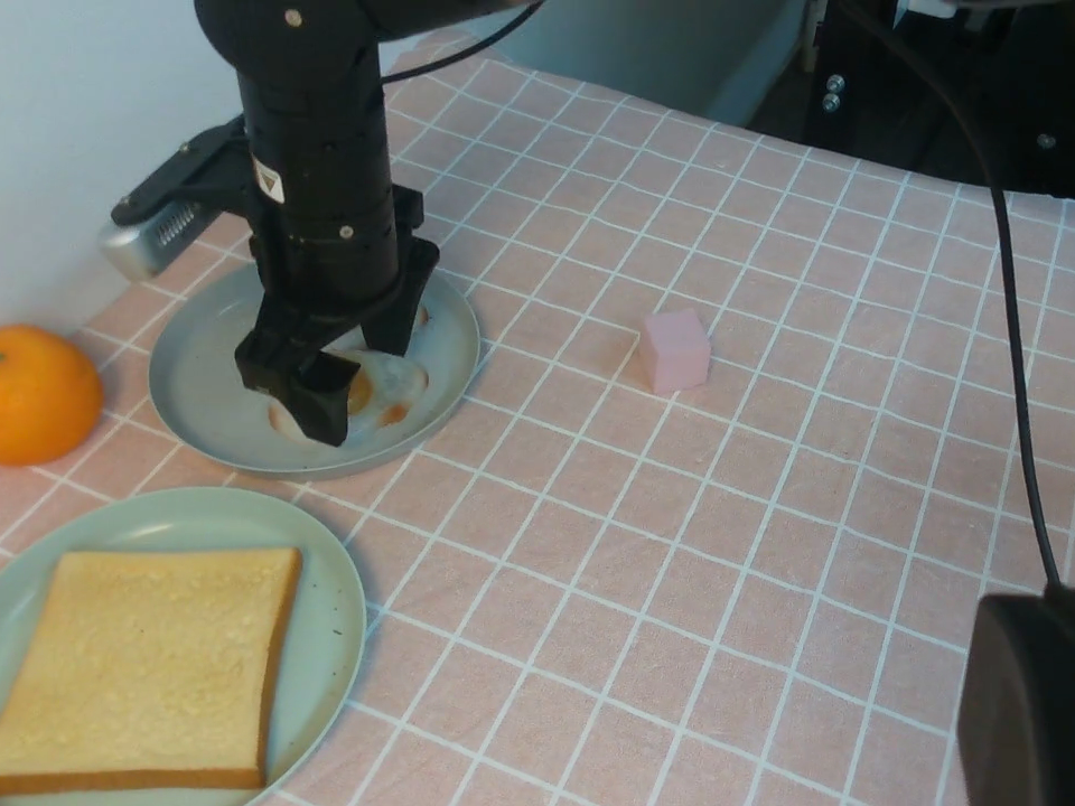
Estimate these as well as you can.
The breadth of the pink cube at x=673, y=334 is about 4 cm.
